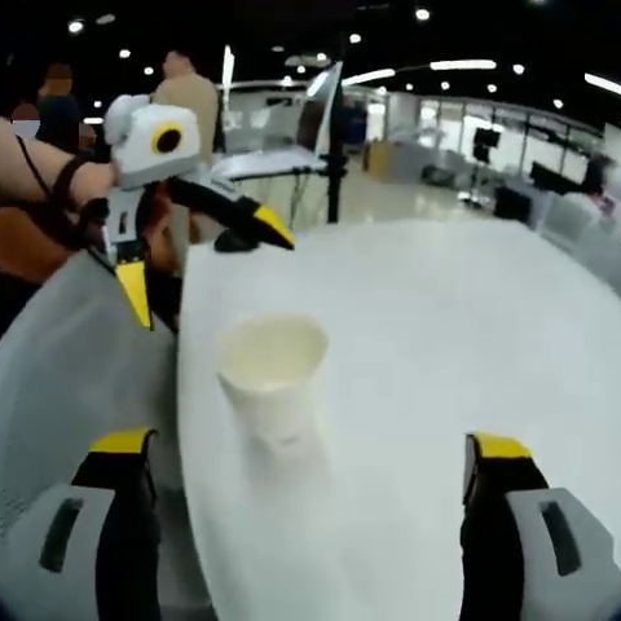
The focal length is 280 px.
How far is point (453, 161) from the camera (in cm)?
443.0
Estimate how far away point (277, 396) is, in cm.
15.3
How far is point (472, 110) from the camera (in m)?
3.762
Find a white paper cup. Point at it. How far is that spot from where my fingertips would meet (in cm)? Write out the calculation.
Where the fingertips would meet: pixel (332, 426), depth ≈ 12.8 cm
White paper cup: pixel (271, 361), depth ≈ 18.8 cm
Forward = object depth - fingertip depth = 18.8 - 12.8 = 6.0 cm
Right of the fingertips ≈ -3.8 cm
Down from the fingertips ≈ -2.3 cm
Distance = sqrt(forward^2 + right^2 + down^2) = sqrt(6.0^2 + (-3.8)^2 + (-2.3)^2) = 7.5 cm
